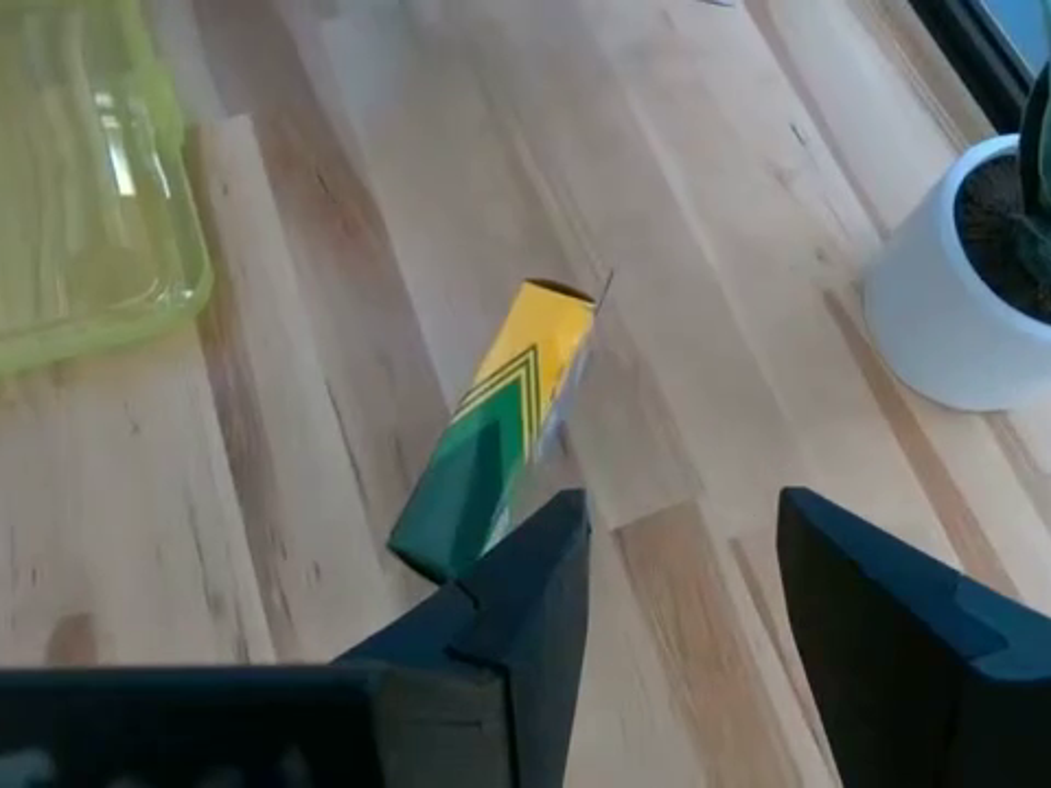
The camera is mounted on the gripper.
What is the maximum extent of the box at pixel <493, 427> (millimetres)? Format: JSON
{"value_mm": 102}
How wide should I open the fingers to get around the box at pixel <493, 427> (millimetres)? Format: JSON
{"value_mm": 29}
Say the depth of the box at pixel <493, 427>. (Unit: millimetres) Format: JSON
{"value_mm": 219}
